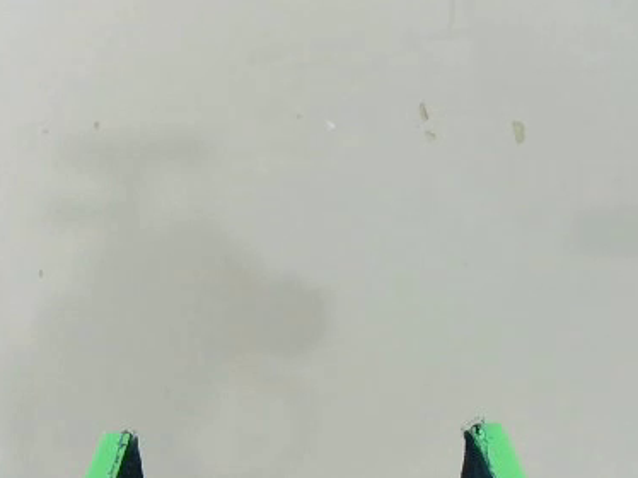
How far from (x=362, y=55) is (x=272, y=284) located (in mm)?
141

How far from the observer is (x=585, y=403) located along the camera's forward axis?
14.39 inches

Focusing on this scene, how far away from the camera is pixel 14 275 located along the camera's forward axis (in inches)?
13.66

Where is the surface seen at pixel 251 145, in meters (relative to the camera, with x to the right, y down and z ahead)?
(-0.038, -0.053, 0.347)

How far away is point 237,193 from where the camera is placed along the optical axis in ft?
1.143

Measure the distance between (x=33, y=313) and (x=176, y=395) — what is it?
102 millimetres

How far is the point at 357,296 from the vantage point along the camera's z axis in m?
0.355

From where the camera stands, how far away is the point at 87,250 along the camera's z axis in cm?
34.8

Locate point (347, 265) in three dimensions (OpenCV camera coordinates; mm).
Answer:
(16, 15, 353)

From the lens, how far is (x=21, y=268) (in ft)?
1.138

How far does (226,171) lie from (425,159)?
114 mm

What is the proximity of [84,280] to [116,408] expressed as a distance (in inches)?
3.20

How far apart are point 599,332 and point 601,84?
0.154m

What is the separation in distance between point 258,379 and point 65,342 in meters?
0.120

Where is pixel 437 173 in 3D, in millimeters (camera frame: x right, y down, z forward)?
(68, -38, 351)

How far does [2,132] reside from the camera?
0.341 m

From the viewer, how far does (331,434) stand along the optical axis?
0.361 meters

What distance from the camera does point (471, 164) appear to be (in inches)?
13.85
